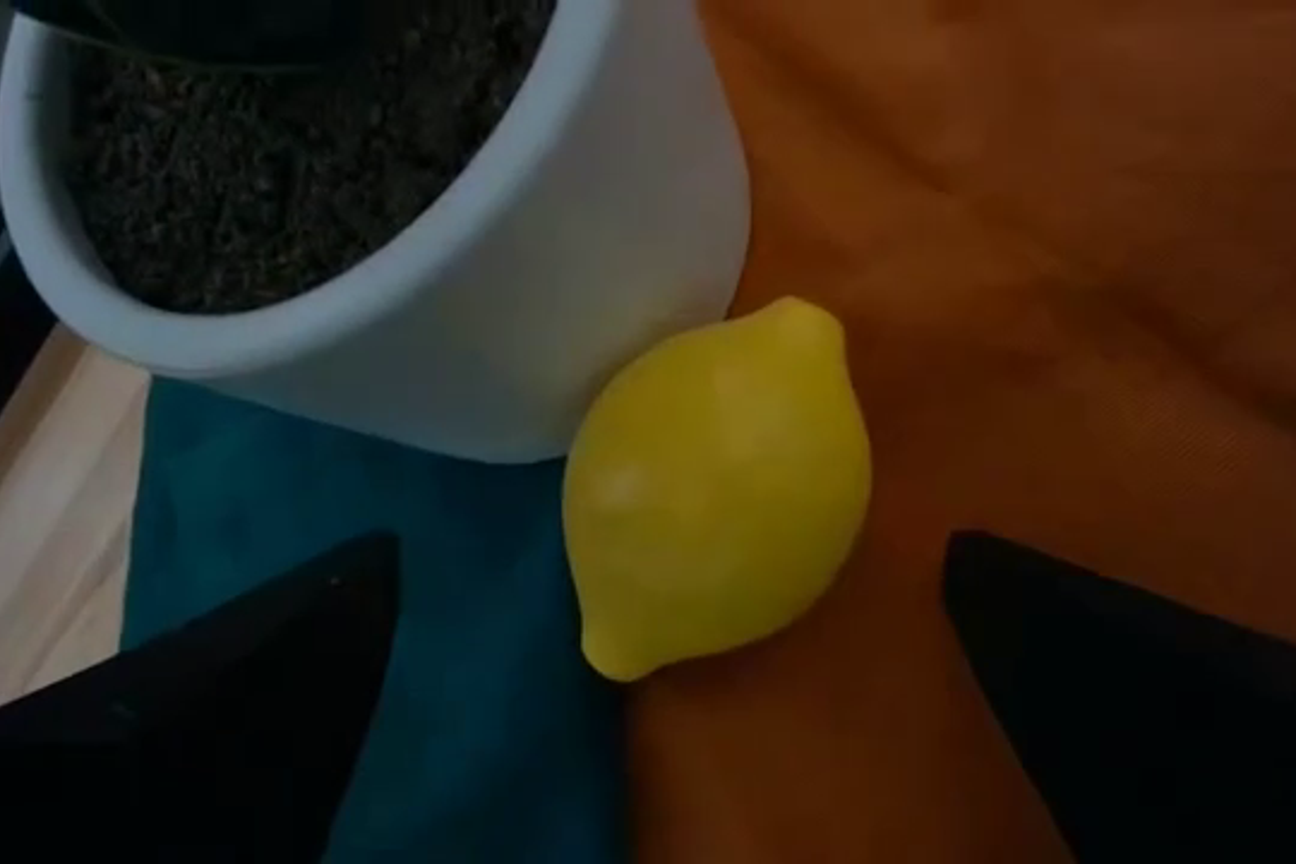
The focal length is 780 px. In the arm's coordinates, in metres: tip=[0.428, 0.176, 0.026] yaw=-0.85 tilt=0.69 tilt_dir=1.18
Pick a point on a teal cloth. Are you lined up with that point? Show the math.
Teal cloth: at (481, 627)
Going straight down, the gripper lands at: (677, 575)
Error right in the image ≈ -0.043 m
Error up in the image ≈ -0.007 m
Image right, in the arm's axes = (cos(yaw), sin(yaw)) = (cos(-0.85), sin(-0.85)) = (0.660, -0.751)
Image up, in the arm's axes = (-sin(yaw), cos(yaw)) = (0.751, 0.660)
Move = error right × image right + error up × image up = -0.043 × (0.660, -0.751) + (-0.007) × (0.751, 0.660) = (-0.034, 0.028) m
New position = tip + move = (0.428, 0.176) + (-0.034, 0.028) = (0.394, 0.204) m
Length of the move = √((-0.034)² + 0.028²) = 0.044 m
Lined up (within 0.02 m)? 0.044 ≥ 0.02, so no
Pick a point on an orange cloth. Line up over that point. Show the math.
Orange cloth: at (1035, 286)
Going straight down, the gripper lands at: (677, 575)
Error right in the image ≈ 0.053 m
Error up in the image ≈ 0.042 m
Image right, in the arm's axes = (cos(yaw), sin(yaw)) = (cos(-0.85), sin(-0.85)) = (0.660, -0.751)
Image up, in the arm's axes = (-sin(yaw), cos(yaw)) = (0.751, 0.660)
Move = error right × image right + error up × image up = 0.053 × (0.660, -0.751) + 0.042 × (0.751, 0.660) = (0.067, -0.012) m
New position = tip + move = (0.428, 0.176) + (0.067, -0.012) = (0.495, 0.164) m
Length of the move = √(0.067² + (-0.012)²) = 0.068 m
Lined up to begin with (within 0.02 m)? 0.068 ≥ 0.02, so no
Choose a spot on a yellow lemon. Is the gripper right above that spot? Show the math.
Yellow lemon: at (718, 488)
Going straight down, the gripper lands at: (677, 575)
Error right in the image ≈ 0.008 m
Error up in the image ≈ 0.010 m
Image right, in the arm's axes = (cos(yaw), sin(yaw)) = (cos(-0.85), sin(-0.85)) = (0.660, -0.751)
Image up, in the arm's axes = (-sin(yaw), cos(yaw)) = (0.751, 0.660)
Move = error right × image right + error up × image up = 0.008 × (0.660, -0.751) + 0.010 × (0.751, 0.660) = (0.013, 0.001) m
New position = tip + move = (0.428, 0.176) + (0.013, 0.001) = (0.441, 0.177) m
Length of the move = √(0.013² + 0.001²) = 0.013 m
Lined up (within 0.02 m)? 0.013 < 0.02, so yes
